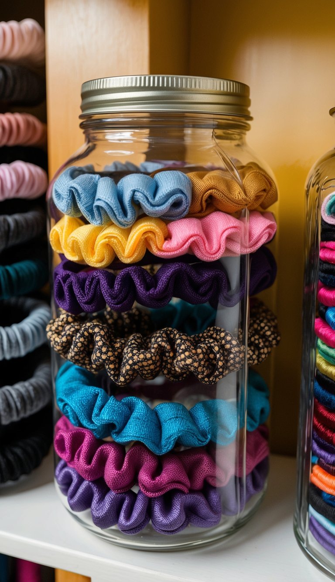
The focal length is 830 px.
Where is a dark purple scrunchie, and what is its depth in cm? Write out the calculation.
Pixel: (156, 286)
Edge pixels: (55, 291), (275, 276)
Apparent size = sqrt((275 - 55)^2 + (291 - 276)^2) = 221 px
Actual size ≈ 10.6 cm
Distance = focal length * actual size / apparent size = 830 * 10.6 / 221 = 39.8 cm
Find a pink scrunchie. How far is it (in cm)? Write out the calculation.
Pixel: (150, 463)
Edge pixels: (57, 454), (261, 459)
Apparent size = sqrt((261 - 57)^2 + (459 - 454)^2) = 204 px
Actual size ≈ 10.0 cm
Distance = focal length * actual size / apparent size = 830 * 10.0 / 204 = 40.7 cm
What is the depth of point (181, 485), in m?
0.396
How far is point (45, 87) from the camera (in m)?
0.505
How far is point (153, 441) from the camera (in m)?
0.395
